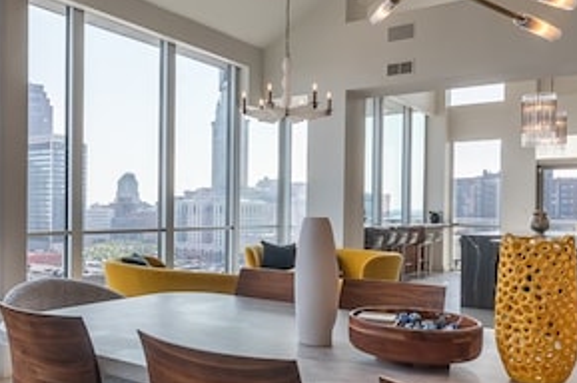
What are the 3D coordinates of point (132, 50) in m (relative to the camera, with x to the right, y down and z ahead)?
(-1.75, -1.57, 6.45)

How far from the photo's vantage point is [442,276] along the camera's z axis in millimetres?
11976

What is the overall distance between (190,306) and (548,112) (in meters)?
7.02

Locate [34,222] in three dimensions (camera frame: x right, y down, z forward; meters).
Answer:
(-2.37, 0.29, 5.21)

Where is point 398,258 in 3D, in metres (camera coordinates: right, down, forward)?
(1.08, 0.69, 6.35)

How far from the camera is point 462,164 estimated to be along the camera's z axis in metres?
12.9

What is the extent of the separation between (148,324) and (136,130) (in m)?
4.63

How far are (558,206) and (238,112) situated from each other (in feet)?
24.7

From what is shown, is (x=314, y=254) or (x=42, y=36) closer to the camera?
(x=314, y=254)

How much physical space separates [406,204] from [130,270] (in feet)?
27.5

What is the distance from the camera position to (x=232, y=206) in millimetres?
7980

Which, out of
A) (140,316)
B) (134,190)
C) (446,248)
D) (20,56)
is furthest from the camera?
(446,248)

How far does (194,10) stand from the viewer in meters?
6.89

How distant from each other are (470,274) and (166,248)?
128 inches

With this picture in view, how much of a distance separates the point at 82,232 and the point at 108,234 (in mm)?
403

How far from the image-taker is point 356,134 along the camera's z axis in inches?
322

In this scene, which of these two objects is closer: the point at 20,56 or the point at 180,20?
the point at 20,56

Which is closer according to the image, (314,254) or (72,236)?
(314,254)

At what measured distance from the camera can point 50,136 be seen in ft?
17.7

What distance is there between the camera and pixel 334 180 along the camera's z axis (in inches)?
316

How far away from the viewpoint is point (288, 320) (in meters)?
2.35

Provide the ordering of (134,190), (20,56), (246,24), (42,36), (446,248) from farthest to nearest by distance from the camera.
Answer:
(446,248) → (246,24) → (134,190) → (42,36) → (20,56)

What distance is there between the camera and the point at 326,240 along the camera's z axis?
1965 millimetres
